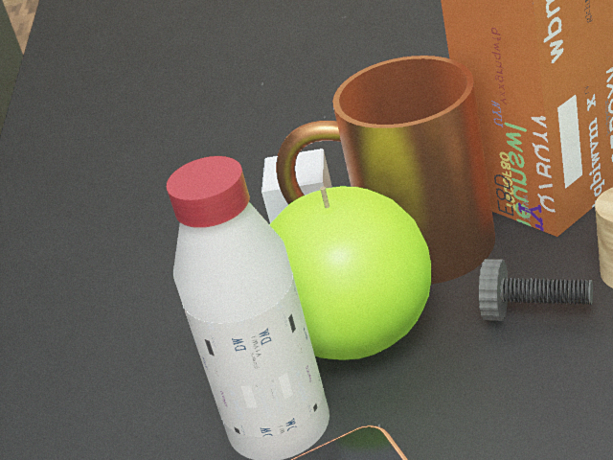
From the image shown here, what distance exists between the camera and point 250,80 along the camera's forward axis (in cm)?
80.8

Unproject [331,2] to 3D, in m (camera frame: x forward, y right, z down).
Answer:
(0.885, 0.019, -0.171)

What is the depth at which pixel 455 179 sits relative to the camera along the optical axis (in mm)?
557

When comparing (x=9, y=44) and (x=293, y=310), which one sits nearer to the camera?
(x=293, y=310)

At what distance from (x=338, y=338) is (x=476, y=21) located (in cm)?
16.6

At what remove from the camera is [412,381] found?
0.532m

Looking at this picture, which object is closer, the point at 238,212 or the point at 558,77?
the point at 238,212

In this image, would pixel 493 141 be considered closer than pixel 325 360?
No

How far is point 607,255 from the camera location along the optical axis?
1.794ft

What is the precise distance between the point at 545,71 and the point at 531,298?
10.5 cm

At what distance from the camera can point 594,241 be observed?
1.929 feet

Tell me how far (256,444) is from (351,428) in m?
0.043

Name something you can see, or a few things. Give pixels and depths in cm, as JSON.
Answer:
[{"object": "bottle", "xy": [245, 313], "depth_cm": 46.4}, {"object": "mug", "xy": [412, 153], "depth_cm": 54.3}]

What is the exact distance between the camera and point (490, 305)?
0.539 meters

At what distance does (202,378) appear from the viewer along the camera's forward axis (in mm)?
564

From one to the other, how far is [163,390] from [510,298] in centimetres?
17.1

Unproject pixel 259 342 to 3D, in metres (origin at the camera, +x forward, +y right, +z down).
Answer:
(0.473, -0.019, 0.045)

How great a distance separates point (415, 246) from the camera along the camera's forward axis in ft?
1.718
